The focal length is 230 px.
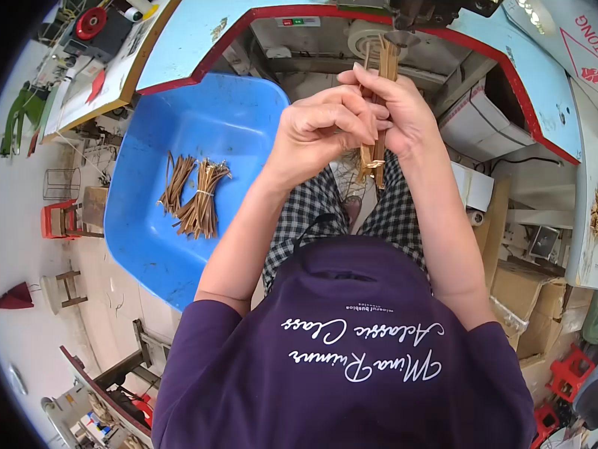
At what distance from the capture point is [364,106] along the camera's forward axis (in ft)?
0.565

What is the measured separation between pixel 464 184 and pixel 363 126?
2.278 feet

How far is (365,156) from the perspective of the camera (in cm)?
18.4

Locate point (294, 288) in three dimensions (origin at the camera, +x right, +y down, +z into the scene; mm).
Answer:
(-7, 84, 294)

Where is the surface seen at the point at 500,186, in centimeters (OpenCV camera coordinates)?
(72.6, -14.9, 58.7)

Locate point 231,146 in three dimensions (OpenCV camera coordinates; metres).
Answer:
(-0.200, -0.222, 0.617)

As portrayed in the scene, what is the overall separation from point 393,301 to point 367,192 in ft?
2.614

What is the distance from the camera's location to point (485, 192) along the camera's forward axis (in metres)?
0.625

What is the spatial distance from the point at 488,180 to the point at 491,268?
1.078 feet

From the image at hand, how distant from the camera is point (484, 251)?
0.644 meters

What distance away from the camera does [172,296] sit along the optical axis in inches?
20.99

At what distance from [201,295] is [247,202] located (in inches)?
6.24

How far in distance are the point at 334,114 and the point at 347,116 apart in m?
0.012

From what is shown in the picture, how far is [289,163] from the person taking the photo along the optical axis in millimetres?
197

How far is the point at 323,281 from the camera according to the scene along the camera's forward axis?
303mm

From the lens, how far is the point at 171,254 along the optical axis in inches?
24.43

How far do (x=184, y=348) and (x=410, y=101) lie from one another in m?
0.330

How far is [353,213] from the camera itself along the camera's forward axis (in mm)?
931
